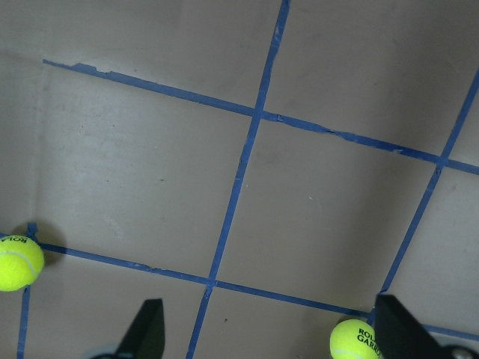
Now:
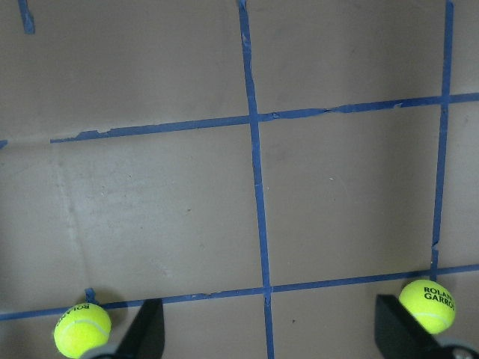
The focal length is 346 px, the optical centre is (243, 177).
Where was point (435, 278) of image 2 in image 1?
[371, 323]
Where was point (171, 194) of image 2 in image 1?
[149, 159]
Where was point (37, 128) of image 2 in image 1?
[34, 42]
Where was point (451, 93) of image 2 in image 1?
[450, 157]
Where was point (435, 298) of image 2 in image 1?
[366, 341]
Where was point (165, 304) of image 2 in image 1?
[105, 264]
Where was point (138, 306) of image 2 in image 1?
[78, 257]
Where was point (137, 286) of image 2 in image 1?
[83, 237]
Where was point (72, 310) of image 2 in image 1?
[7, 239]
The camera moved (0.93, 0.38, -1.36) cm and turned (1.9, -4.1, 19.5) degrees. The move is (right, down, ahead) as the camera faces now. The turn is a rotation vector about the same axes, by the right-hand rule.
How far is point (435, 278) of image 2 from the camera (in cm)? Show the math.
In image 1: (371, 323)
Lens distortion: small
With the camera's turn undone = (371, 323) rotated by (-1.9, 4.1, -19.5) degrees = (447, 284)
Shift in x = 447 - 435 = 12 px
Pixels from centre = 447 - 243 = 204 px
Depth = (focal length * move right - pixels from centre * move ahead) / shift = (346 * 0.93 - 204 * (-1.36)) / 12 = (321.78 - (-277.44)) / 12 = 599.22 / 12 = 49.9 cm
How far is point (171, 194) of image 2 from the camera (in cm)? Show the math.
In image 1: (149, 159)
Lens distortion: small
With the camera's turn undone = (149, 159) rotated by (-1.9, 4.1, -19.5) degrees = (176, 198)
Shift in x = 176 - 171 = 5 px, too small to triangulate
Depth ~ 44.4 cm
